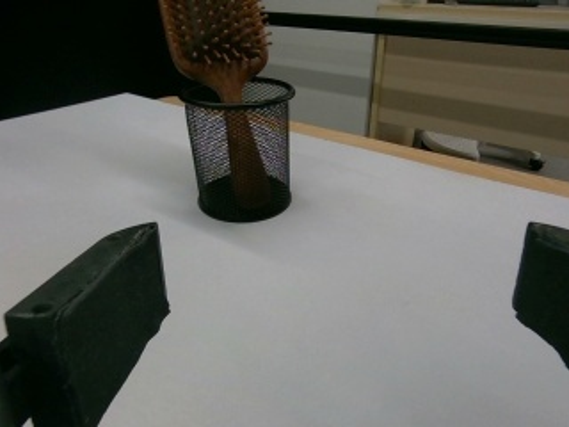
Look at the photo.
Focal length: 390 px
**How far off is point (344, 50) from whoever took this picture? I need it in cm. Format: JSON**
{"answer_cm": 147.2}

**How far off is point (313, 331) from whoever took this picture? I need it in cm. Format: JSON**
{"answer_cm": 22.0}

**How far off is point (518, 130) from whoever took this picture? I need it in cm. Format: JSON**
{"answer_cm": 126.9}

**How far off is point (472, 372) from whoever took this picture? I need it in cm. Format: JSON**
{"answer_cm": 19.3}

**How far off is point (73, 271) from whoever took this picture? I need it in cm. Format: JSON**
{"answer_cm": 7.0}

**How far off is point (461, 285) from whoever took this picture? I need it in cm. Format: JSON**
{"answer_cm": 25.1}

